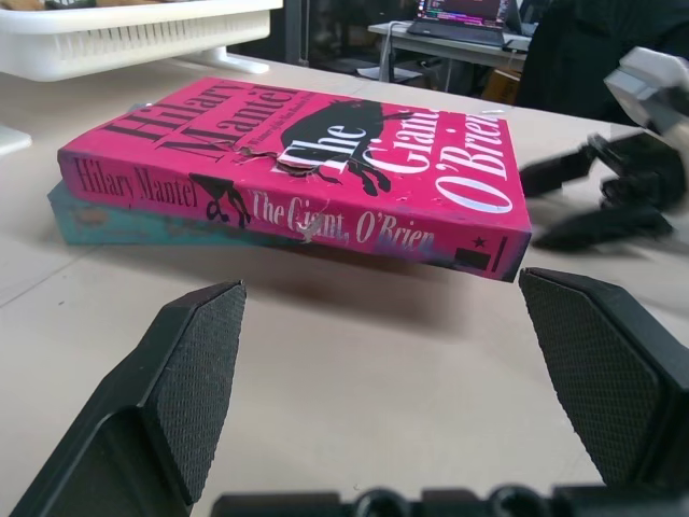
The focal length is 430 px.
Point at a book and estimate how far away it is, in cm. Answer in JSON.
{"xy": [367, 177], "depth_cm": 21.6}
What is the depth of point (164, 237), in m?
0.25
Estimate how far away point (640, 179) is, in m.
0.26
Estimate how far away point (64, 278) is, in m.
0.22
